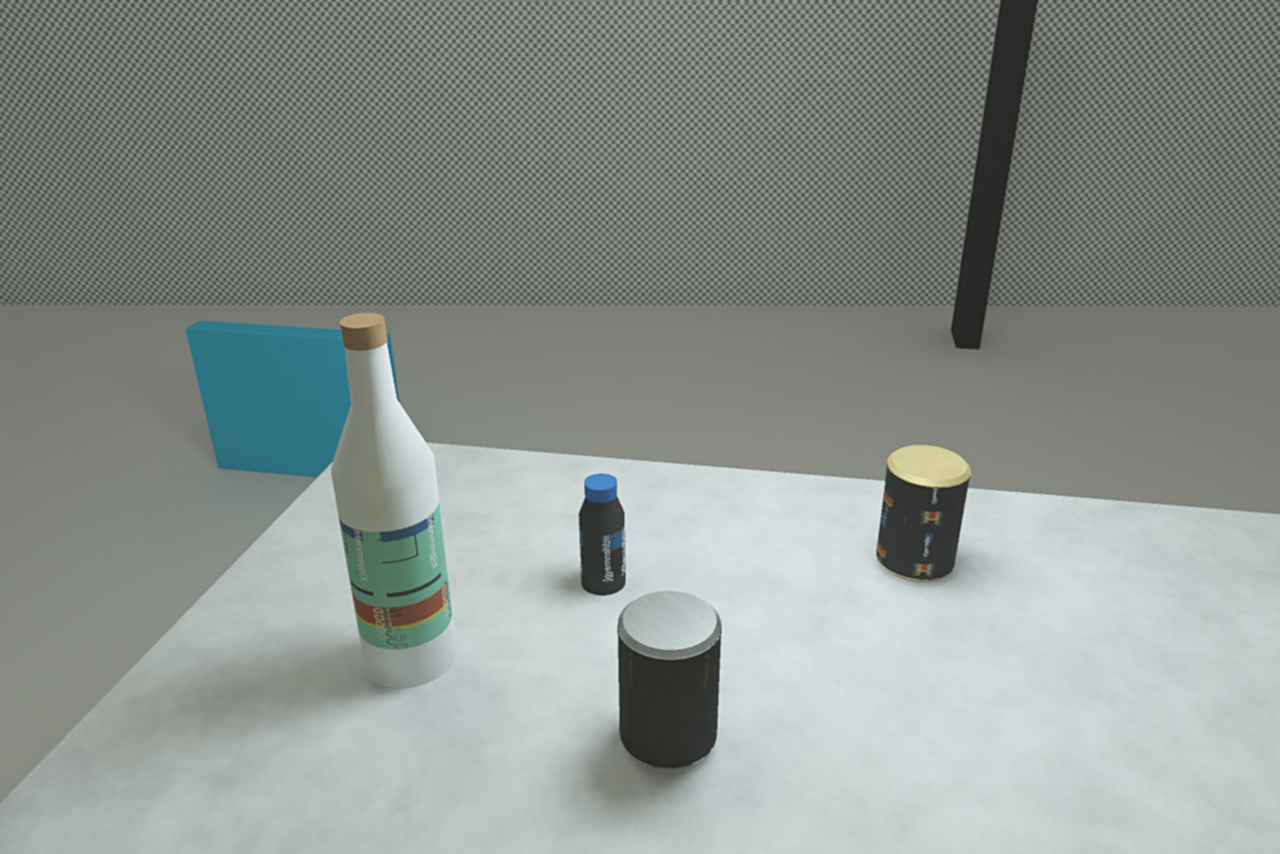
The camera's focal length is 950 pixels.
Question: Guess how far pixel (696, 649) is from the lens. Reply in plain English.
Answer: The camera sees pixel (696, 649) at a depth of 646 millimetres.

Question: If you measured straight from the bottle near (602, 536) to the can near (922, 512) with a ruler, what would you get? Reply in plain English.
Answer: As the crow flies, the bottle near (602, 536) to the can near (922, 512) is 288 millimetres.

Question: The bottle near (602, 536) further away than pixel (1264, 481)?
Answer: no

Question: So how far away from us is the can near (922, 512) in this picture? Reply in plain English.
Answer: From the viewpoint of this photo, the can near (922, 512) is 856 millimetres away.

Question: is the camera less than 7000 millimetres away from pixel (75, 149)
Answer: yes

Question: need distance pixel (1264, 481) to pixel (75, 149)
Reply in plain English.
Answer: Pixel (1264, 481) and pixel (75, 149) sit about 3815 millimetres from each other.

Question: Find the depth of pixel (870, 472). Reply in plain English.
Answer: Measured from the camera, pixel (870, 472) is 2415 millimetres away.

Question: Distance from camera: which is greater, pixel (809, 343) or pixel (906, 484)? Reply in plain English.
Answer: Of pixel (809, 343) and pixel (906, 484), the one with the larger depth is pixel (809, 343).

